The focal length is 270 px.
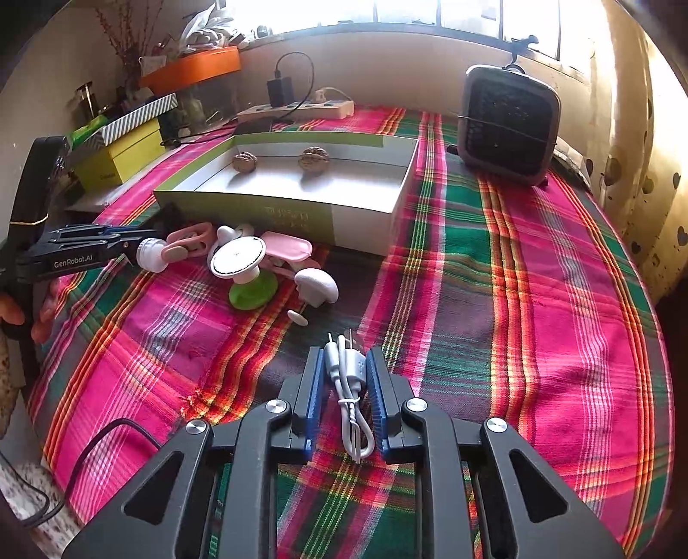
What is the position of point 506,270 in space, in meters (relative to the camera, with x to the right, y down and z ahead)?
(0.117, -0.013, 0.163)

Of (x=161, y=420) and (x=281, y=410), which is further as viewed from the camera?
(x=161, y=420)

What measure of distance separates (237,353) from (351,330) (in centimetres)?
6.4

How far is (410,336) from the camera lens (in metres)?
0.138

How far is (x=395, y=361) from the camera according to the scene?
0.129 metres

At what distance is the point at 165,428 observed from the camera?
0.106m

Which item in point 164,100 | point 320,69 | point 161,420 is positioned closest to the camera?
point 161,420

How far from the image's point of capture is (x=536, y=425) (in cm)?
9.5

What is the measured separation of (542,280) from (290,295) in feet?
0.589

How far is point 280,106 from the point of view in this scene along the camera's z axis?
0.454 m

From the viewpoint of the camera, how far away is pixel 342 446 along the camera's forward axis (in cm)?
10.4

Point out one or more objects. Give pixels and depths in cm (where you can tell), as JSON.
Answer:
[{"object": "striped box", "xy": [137, 116]}, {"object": "small grey fan heater", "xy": [507, 125], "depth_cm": 20.2}, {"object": "orange tray", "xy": [193, 69]}]

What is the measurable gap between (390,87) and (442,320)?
1.913 ft

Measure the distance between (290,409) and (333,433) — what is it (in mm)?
45

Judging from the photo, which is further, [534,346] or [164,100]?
[164,100]

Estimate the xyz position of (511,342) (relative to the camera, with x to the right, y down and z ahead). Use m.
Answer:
(0.098, 0.031, 0.129)

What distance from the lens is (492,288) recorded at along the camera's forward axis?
15.4 cm

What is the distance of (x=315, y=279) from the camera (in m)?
0.139
